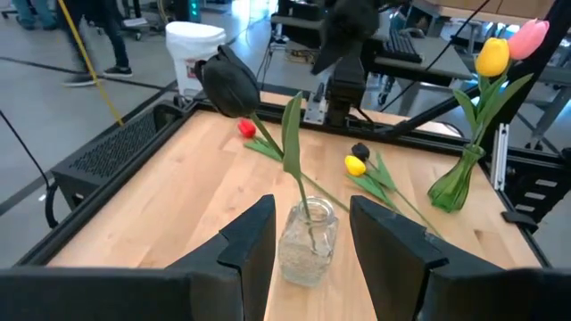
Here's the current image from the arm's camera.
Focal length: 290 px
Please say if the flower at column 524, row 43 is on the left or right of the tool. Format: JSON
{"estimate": "right"}

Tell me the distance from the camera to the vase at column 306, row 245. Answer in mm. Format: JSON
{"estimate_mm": 347}

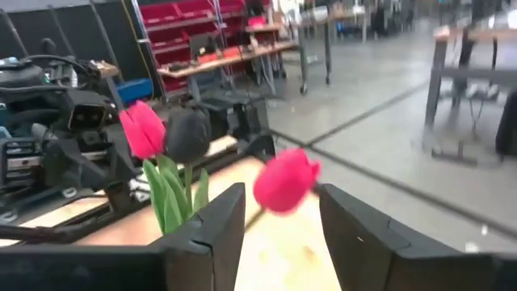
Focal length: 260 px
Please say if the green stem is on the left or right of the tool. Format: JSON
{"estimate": "left"}

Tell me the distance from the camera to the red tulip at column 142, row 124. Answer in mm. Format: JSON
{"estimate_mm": 211}

